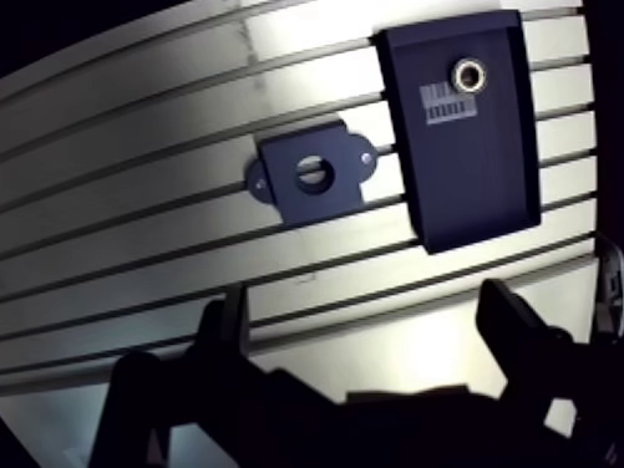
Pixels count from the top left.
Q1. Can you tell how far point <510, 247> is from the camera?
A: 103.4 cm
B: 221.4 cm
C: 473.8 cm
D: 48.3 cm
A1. D

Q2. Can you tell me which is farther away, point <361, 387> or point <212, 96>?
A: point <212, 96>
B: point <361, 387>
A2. B

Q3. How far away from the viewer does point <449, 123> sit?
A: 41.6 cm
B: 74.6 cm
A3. A

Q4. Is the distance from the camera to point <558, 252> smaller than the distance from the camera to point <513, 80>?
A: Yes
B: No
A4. B

